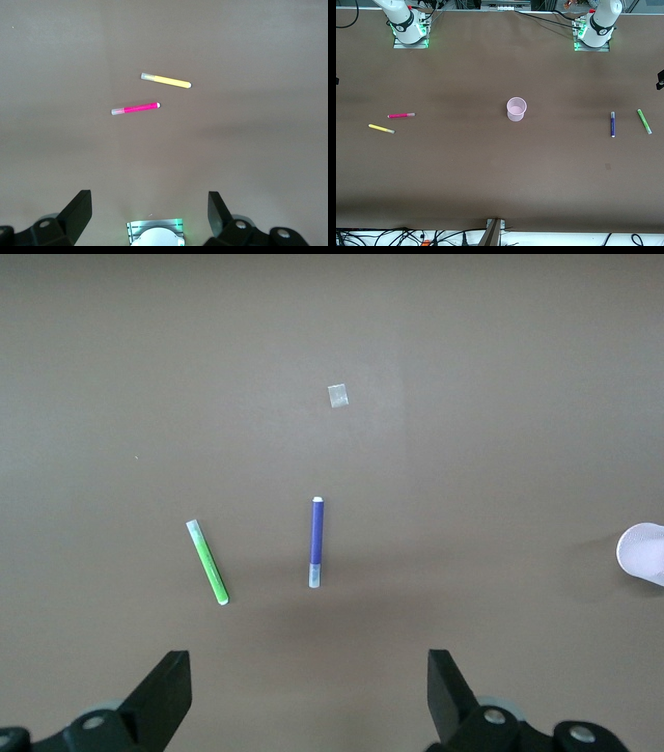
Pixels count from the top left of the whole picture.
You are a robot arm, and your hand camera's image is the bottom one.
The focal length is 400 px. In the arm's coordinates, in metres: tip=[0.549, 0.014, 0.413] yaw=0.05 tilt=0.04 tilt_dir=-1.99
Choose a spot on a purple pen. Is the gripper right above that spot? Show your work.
Purple pen: pixel (317, 542)
Going straight down, the gripper lands at: (334, 513)
Gap right in the image ≈ -0.026 m
Gap up in the image ≈ -0.041 m
Image right, in the arm's axes = (cos(yaw), sin(yaw)) = (cos(0.05), sin(0.05)) = (0.999, 0.050)
Image up, in the arm's axes = (-sin(yaw), cos(yaw)) = (-0.050, 0.999)
Move = gap right × image right + gap up × image up = -0.026 × (0.999, 0.050) + (-0.041) × (-0.050, 0.999) = (-0.024, -0.042) m
Goal = tip + move = (0.549, 0.014) + (-0.024, -0.042) = (0.525, -0.028) m
Distance to move = √((-0.024)² + (-0.042)²) = 0.048 m
Lined up (within 0.02 m)? 0.048 ≥ 0.02, so no
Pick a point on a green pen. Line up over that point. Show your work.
Green pen: pixel (208, 563)
Going straight down, the gripper lands at: (334, 513)
Gap right in the image ≈ -0.181 m
Gap up in the image ≈ -0.065 m
Image right, in the arm's axes = (cos(yaw), sin(yaw)) = (cos(0.05), sin(0.05)) = (0.999, 0.050)
Image up, in the arm's axes = (-sin(yaw), cos(yaw)) = (-0.050, 0.999)
Move = gap right × image right + gap up × image up = -0.181 × (0.999, 0.050) + (-0.065) × (-0.050, 0.999) = (-0.178, -0.074) m
Goal = tip + move = (0.549, 0.014) + (-0.178, -0.074) = (0.371, -0.060) m
Distance to move = √((-0.178)² + (-0.074)²) = 0.193 m
Lined up to begin with (within 0.02 m)? 0.193 ≥ 0.02, so no
